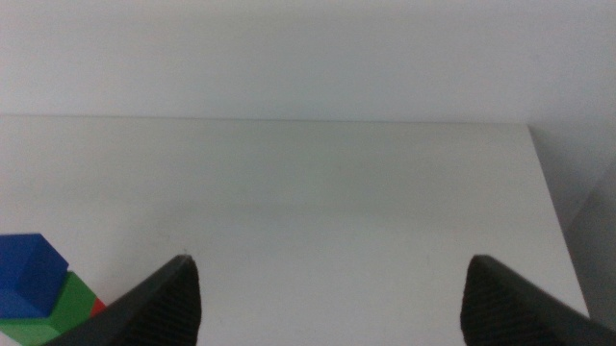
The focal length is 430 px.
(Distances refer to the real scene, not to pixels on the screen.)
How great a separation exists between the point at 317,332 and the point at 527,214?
290 mm

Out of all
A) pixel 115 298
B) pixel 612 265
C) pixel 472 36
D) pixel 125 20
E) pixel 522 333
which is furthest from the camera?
pixel 612 265

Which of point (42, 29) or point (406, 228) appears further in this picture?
point (42, 29)

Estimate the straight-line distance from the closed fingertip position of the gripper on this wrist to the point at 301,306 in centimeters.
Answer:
36.5

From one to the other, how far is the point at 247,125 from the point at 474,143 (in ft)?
1.085

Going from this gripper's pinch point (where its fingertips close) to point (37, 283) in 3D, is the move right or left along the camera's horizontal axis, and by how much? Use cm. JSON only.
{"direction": "left", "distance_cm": 21.9}

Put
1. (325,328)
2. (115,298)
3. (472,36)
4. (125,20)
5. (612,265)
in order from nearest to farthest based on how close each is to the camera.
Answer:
1. (325,328)
2. (115,298)
3. (472,36)
4. (125,20)
5. (612,265)

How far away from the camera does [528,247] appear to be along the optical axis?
0.496m

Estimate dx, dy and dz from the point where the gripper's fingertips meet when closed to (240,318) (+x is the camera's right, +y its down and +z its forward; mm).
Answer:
(-78, 123, 341)

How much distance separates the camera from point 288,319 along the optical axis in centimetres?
45.6

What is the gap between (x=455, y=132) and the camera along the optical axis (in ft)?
2.066

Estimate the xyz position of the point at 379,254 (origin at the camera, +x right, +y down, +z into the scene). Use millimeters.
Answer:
(82, 95, 503)

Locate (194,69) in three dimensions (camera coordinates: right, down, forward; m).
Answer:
(-0.162, -0.147, 0.624)

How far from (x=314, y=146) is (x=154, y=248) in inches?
10.01

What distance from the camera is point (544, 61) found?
0.555 metres

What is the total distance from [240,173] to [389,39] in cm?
26.5

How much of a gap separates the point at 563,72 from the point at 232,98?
452mm

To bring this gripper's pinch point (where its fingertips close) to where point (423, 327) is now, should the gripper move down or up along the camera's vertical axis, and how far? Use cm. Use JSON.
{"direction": "down", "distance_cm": 12.6}

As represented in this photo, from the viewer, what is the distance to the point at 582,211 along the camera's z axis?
29.14 inches

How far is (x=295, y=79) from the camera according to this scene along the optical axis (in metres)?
0.618

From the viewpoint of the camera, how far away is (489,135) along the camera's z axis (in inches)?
24.46

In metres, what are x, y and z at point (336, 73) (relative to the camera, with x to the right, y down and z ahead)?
(0.039, -0.137, 0.604)

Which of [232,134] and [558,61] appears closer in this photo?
[558,61]

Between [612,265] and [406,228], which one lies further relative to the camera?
[612,265]

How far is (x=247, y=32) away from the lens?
1.870ft

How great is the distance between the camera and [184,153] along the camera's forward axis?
2.082 ft

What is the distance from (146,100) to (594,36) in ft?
2.016
